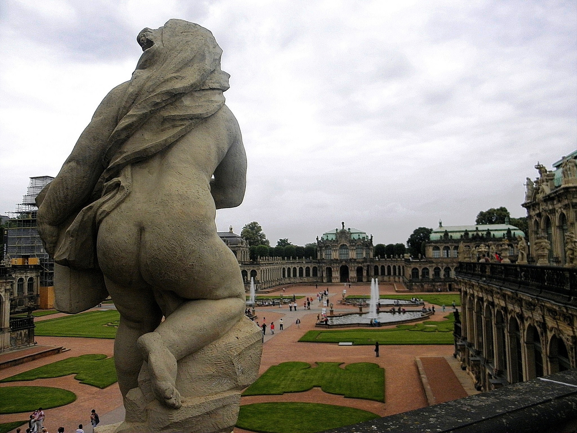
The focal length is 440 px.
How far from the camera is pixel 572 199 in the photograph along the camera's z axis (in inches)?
1160

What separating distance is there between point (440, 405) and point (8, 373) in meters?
28.6

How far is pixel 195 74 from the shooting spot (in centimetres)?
312

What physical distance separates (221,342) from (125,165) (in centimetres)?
138

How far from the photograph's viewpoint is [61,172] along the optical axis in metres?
3.12

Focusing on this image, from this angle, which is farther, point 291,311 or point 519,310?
point 291,311

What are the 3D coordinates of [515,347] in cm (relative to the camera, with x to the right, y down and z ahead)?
(910, 526, 1744)

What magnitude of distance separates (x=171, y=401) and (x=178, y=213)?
114cm

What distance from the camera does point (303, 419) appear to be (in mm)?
16562

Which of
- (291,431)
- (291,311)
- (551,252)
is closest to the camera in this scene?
(291,431)

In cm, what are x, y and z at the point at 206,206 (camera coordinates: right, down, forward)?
(-54, -7, 289)

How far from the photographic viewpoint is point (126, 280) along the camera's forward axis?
293 centimetres

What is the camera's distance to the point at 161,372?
2596 mm

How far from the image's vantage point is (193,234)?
9.23ft

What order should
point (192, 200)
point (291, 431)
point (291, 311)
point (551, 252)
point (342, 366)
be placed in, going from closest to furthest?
point (192, 200), point (291, 431), point (342, 366), point (551, 252), point (291, 311)

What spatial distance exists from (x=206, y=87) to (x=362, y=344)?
29.4 meters

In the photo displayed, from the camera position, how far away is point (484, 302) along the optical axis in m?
21.1

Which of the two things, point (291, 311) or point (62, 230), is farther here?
point (291, 311)

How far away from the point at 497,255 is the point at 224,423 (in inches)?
1111

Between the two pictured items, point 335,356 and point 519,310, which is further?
point 335,356

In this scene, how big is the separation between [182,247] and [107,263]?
20.4 inches

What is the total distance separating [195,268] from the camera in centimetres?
284

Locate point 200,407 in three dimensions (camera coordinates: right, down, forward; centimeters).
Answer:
(-56, 120, 274)
